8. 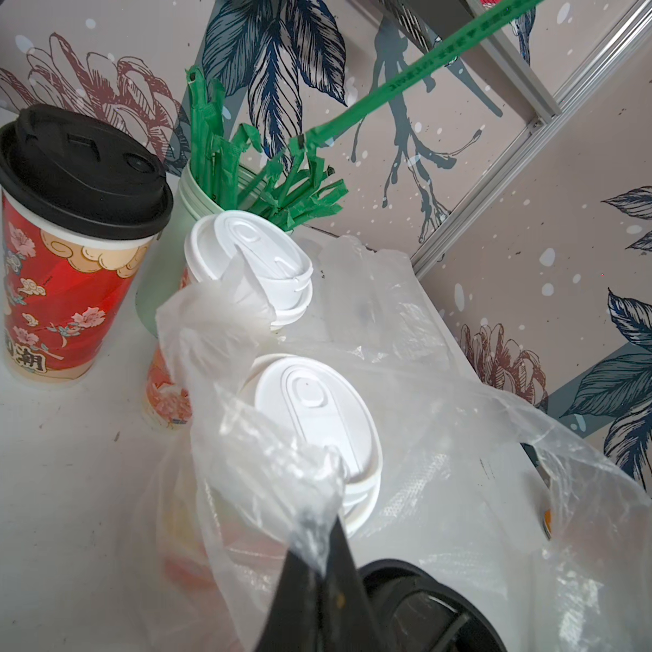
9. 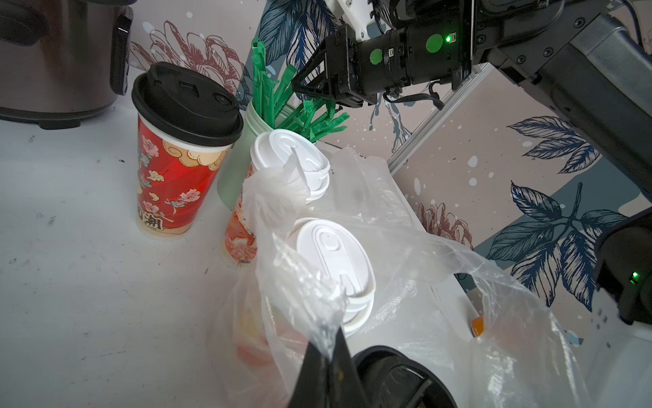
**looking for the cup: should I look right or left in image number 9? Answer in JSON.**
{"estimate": "left"}

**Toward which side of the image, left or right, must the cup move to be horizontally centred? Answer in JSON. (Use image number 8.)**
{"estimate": "right"}

